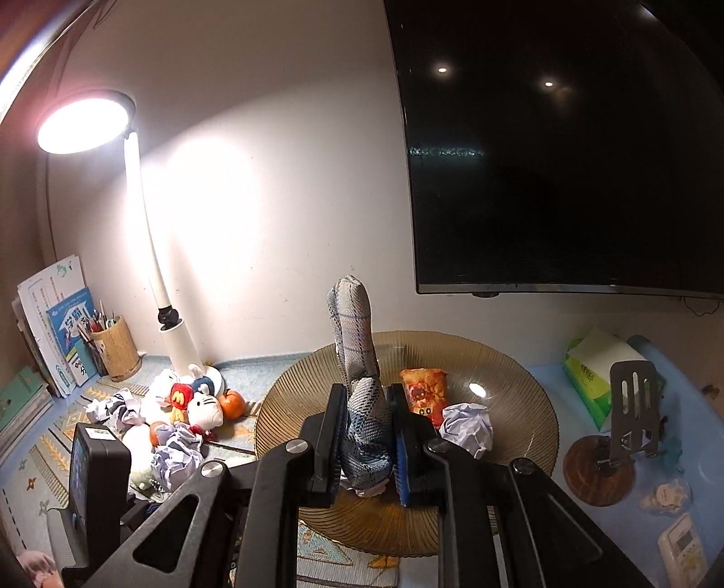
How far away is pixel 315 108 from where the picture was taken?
0.877ft

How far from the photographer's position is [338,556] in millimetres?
170

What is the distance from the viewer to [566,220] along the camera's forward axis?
0.601 ft

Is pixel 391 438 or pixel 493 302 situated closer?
pixel 391 438

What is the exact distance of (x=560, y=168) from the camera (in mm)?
168

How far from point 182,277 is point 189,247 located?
0.056 meters

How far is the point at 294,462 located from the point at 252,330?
1.240 ft

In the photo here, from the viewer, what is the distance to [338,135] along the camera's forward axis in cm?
28.2

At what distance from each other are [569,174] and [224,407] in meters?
0.458

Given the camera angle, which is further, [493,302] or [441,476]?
[493,302]

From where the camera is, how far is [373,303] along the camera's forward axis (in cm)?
36.7

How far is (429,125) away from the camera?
0.182 meters

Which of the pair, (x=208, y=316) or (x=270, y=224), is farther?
(x=208, y=316)

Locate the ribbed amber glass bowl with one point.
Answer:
(520, 389)

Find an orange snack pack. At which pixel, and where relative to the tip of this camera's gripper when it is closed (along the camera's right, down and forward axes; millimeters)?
(423, 393), offset (68, 50, 176)

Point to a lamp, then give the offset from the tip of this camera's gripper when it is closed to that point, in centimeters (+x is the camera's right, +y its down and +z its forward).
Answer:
[150,253], offset (-30.5, -12.8, 17.8)

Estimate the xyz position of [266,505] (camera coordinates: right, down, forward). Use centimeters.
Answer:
(-2.2, 4.4, 5.2)

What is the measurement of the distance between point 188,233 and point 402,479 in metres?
0.440

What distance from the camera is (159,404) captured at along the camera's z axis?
32.3cm

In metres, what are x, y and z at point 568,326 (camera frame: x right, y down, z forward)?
(0.301, 0.013, 0.328)
